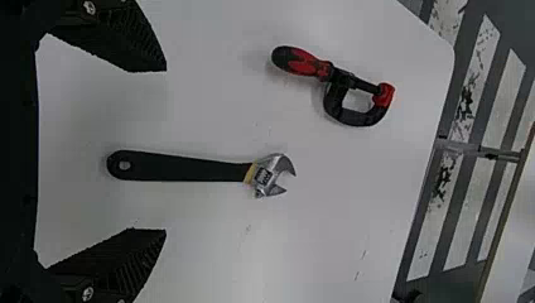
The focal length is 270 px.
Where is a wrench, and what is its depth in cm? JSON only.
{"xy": [134, 166], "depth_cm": 23.0}
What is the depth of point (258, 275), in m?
0.343
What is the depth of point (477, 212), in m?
2.965
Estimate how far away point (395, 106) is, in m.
0.431
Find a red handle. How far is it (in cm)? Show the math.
Position in the image: (294, 59)
Opposite edges: (298, 74), (305, 52)
Size in pixels = sqrt((305 - 298)^2 + (74 - 52)^2) = 23 px
True size ≈ 2.2 cm
Depth = focal length * true size / size in pixels = 270 * 2.2 / 23 = 25.8 cm
